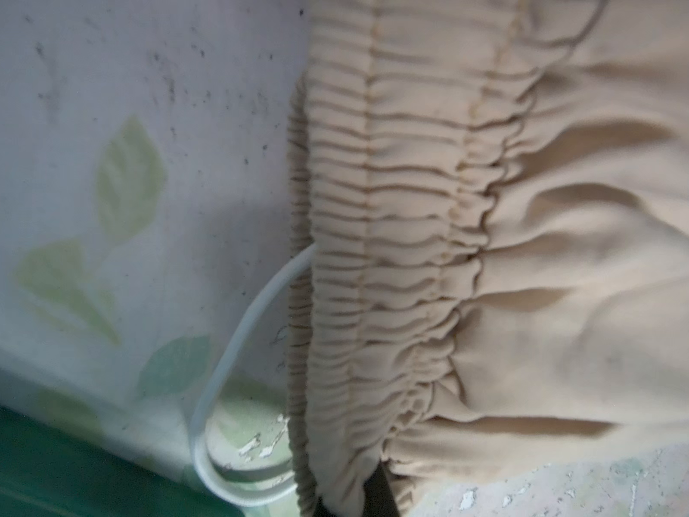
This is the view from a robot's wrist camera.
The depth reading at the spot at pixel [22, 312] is 8.3 cm.
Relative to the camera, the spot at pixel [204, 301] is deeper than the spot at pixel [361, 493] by 2.8 cm.
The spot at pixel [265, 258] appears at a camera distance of 9.6 cm.
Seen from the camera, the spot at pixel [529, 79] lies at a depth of 6.3 cm.
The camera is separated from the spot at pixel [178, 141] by 8.5 cm.
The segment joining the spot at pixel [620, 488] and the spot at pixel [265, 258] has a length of 27.6 cm.
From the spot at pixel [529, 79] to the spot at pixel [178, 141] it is 8.9 cm.
